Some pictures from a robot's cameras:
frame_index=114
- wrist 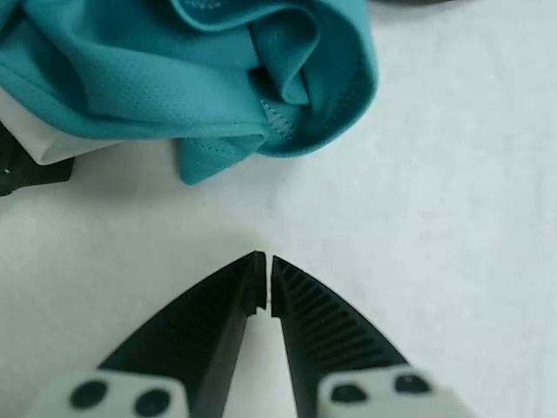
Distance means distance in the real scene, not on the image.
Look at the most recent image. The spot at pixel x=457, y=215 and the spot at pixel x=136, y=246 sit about 11.6 cm from each other.
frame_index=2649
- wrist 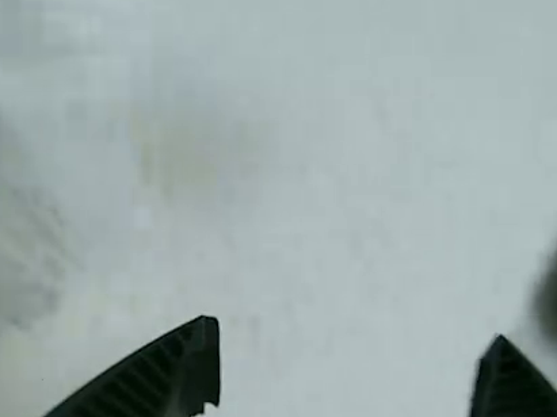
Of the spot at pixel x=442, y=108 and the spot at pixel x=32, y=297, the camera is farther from the spot at pixel x=442, y=108.
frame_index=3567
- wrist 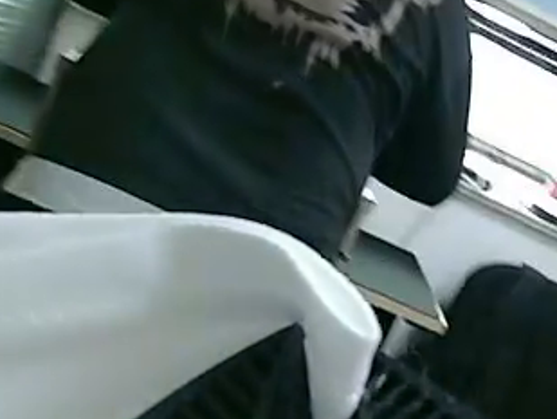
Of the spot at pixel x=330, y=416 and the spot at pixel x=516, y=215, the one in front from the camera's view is the spot at pixel x=330, y=416.
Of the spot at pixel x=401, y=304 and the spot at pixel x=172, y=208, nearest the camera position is the spot at pixel x=172, y=208.
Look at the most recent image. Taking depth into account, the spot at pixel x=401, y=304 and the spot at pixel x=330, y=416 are 187.0 cm apart.
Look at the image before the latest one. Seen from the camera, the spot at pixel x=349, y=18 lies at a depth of 23.5 cm.
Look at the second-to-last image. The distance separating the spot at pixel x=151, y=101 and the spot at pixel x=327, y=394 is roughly 12.1 cm.
